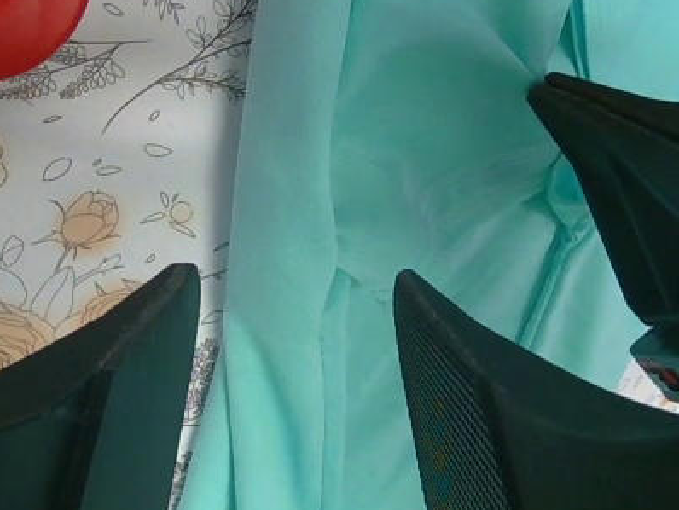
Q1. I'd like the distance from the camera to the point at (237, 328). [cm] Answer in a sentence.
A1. From the lens, the point at (237, 328) is about 23.2cm away.

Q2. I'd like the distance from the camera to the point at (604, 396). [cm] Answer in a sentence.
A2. From the lens, the point at (604, 396) is about 8.2cm away.

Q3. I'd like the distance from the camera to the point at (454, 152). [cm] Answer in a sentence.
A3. From the lens, the point at (454, 152) is about 23.9cm away.

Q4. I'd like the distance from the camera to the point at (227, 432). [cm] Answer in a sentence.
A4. From the lens, the point at (227, 432) is about 25.8cm away.

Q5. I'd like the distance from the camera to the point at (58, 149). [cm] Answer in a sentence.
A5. From the lens, the point at (58, 149) is about 19.1cm away.

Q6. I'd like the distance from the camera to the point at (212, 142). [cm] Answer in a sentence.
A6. From the lens, the point at (212, 142) is about 21.5cm away.

